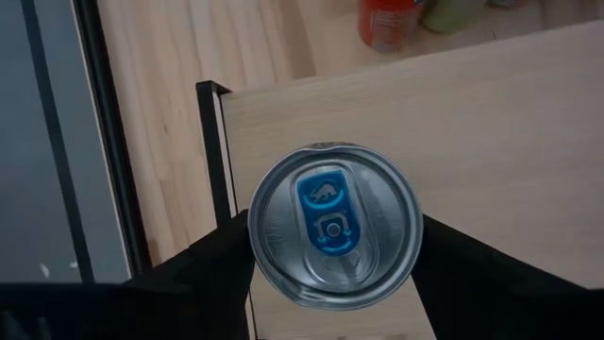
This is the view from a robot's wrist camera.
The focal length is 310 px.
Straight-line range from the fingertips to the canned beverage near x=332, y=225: 24 mm.
